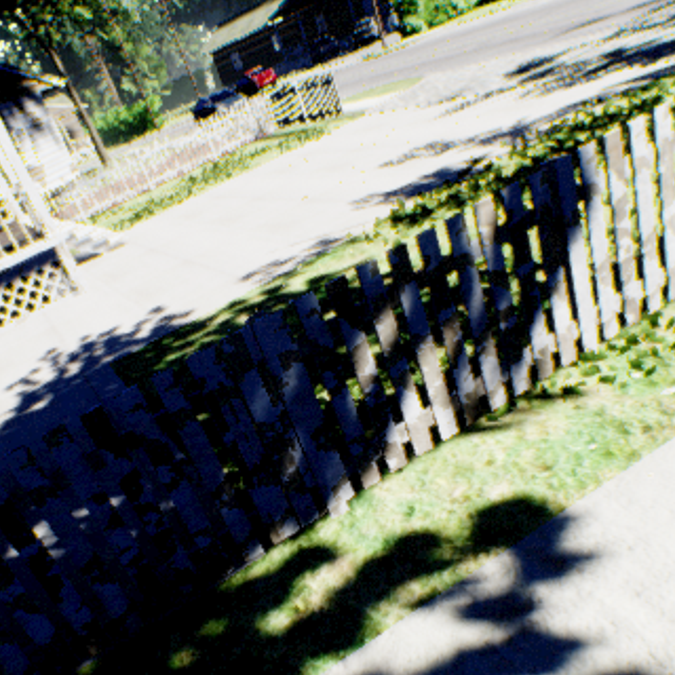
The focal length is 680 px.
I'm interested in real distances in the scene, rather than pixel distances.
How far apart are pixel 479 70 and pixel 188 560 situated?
18.2 metres

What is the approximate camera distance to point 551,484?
11.9 ft

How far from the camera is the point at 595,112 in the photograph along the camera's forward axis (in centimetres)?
1083

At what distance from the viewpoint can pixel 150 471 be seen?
521 cm

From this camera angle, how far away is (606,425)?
3953mm

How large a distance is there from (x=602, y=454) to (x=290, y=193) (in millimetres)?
11025

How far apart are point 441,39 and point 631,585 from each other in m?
35.0

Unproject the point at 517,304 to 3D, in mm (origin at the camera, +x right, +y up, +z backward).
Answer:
(1443, 218, -5767)

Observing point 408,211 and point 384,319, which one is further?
point 408,211

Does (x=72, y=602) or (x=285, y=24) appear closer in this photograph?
(x=72, y=602)

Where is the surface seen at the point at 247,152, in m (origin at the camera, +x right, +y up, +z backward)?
(-2.99, 5.77, -22.98)

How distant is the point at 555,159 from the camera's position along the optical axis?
423cm

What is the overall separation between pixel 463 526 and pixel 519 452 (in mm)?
669

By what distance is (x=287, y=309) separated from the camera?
25.2 feet

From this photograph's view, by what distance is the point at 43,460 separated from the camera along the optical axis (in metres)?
6.11

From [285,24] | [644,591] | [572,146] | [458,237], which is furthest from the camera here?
[285,24]

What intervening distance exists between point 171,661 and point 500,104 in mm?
13092

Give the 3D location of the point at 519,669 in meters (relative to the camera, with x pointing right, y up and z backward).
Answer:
(0.74, -1.35, -2.62)

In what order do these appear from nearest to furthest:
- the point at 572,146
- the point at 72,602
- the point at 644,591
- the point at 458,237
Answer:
the point at 644,591
the point at 72,602
the point at 458,237
the point at 572,146

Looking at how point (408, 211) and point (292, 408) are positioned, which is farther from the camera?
point (408, 211)

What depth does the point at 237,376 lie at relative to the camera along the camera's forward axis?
3.45 m

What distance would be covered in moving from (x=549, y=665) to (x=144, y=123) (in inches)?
2835

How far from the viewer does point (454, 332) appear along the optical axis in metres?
4.06
